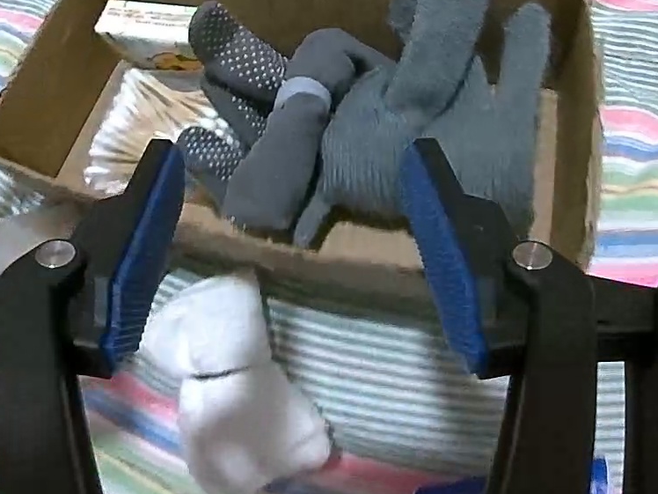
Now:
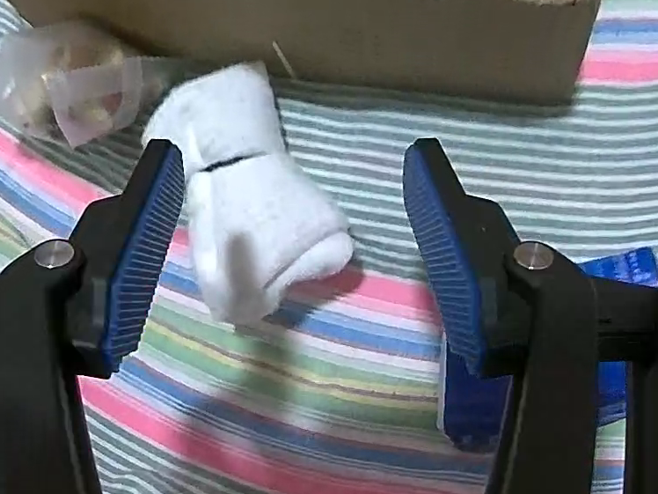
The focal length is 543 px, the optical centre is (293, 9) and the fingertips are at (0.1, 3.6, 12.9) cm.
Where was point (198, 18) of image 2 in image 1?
[189, 229]
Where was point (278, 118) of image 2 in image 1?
[267, 326]
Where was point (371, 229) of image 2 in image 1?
[352, 425]
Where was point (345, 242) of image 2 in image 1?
[324, 444]
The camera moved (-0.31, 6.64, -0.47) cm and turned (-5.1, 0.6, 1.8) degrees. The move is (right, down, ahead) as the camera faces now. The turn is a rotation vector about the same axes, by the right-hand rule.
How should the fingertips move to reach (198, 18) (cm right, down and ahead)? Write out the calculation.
Match in image 1: (189, 229)
Lens distortion: too large to triangulate
Depth ≈ 19.8 cm
Right of the camera = (x - centre x) · depth / focal length = (198 - 293) · 19.8 / 543 = -3.5 cm
Down from the camera = (y - centre y) · depth / focal length = (18 - 9) · 19.8 / 543 = 0.3 cm
From the fingertips = (right, down, depth) - fingertips = (-3.5, 0.3, 19.8) - (0.1, 3.6, 12.9) = (-3.6, -3.3, 6.9) cm
Between the fingers? no
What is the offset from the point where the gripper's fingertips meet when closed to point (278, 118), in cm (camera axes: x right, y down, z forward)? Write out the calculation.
Match in image 1: (267, 326)
Lens distortion: too large to triangulate
Depth ≈ 20.2 cm
Right of the camera = (x - centre x) · depth / focal length = (278 - 293) · 20.2 / 543 = -0.6 cm
Down from the camera = (y - centre y) · depth / focal length = (118 - 9) · 20.2 / 543 = 4.1 cm
From the fingertips = (right, down, depth) - fingertips = (-0.6, 4.1, 20.2) - (0.1, 3.6, 12.9) = (-0.7, 0.5, 7.3) cm
Between the fingers? no
